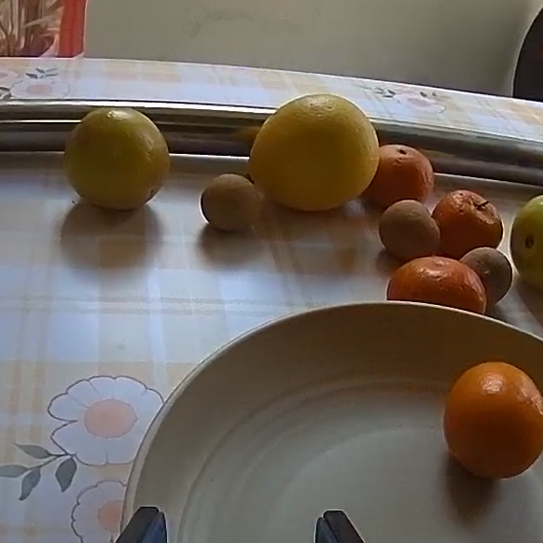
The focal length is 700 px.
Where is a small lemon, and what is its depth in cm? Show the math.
Location: (117, 160)
Edge pixels: (63, 158), (168, 158)
Span in pixels = 168 - 63 = 105 px
Physical span: about 4.7 cm
Distance from the camera = focal length * physical span / span in pixels = 700 * 4.7 / 105 = 31.3 cm
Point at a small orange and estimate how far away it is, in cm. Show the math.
Location: (494, 422)
Edge pixels: (495, 362), (495, 478)
Span in pixels = 478 - 362 = 116 px
Physical span: about 3.8 cm
Distance from the camera = focal length * physical span / span in pixels = 700 * 3.8 / 116 = 22.9 cm
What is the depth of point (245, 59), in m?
1.41
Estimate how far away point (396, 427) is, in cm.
23.8
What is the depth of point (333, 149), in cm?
31.0
